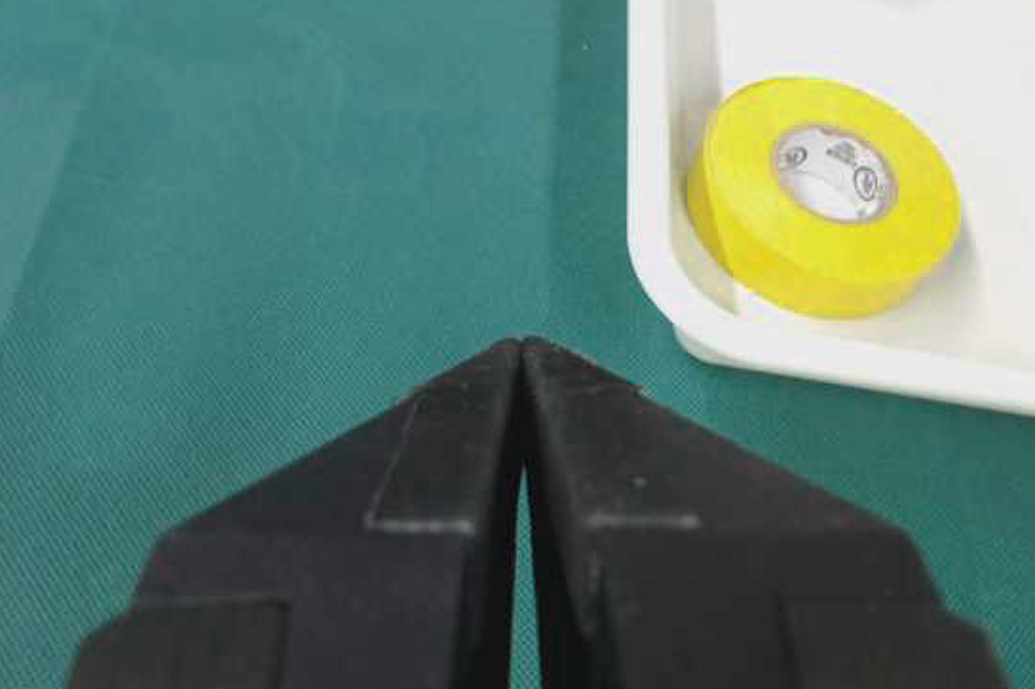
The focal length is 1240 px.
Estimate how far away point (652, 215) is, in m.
0.310
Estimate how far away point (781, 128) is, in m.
0.345
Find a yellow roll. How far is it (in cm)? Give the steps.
Position in the image: (823, 196)
Endpoints: (706, 141), (942, 259)
Size in pixels = √((942 − 706)² + (259 − 141)²) = 264 px
Physical size ≈ 7.0 cm
Distance from the camera = focal length × physical size / size in pixels = 1240 × 7.0 / 264 = 32.9 cm
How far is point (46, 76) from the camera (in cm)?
33.1
